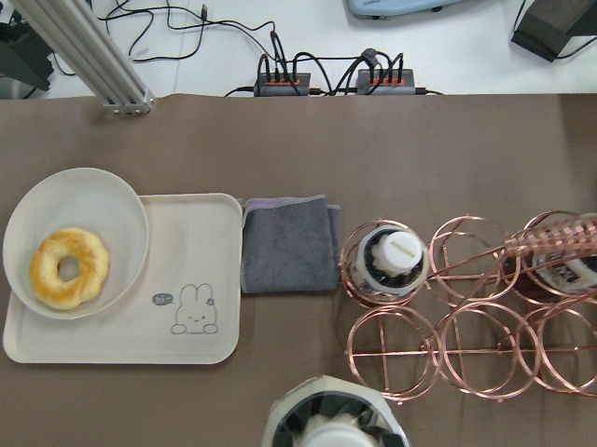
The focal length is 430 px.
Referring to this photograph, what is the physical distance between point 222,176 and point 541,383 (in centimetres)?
46.6

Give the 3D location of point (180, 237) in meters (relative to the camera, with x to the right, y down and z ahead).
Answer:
(-0.159, 0.020, 0.577)

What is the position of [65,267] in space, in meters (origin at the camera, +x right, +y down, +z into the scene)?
(-0.309, 0.060, 0.569)

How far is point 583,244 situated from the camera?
342 millimetres

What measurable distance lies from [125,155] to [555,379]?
0.622 metres

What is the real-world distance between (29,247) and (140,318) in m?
0.189

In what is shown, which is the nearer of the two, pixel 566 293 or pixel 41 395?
pixel 566 293

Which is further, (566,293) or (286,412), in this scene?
(566,293)

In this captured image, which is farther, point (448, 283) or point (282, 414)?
point (448, 283)

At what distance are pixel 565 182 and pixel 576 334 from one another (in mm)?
193

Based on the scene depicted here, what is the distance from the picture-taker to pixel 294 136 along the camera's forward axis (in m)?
0.610

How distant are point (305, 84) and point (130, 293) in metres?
0.431

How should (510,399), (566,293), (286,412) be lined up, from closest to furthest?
(286,412)
(566,293)
(510,399)

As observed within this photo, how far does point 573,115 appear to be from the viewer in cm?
58.2

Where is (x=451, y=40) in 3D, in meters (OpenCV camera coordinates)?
(0.268, -0.320, 0.758)

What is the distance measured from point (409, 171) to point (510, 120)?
6.21 inches

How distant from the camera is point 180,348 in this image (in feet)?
1.750

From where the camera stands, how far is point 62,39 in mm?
500

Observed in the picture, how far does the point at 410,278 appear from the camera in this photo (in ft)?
1.173

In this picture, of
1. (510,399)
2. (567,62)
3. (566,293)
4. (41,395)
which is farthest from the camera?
(567,62)

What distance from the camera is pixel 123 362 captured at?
0.529 meters

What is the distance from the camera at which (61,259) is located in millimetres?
564

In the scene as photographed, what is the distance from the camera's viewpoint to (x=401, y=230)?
0.338m
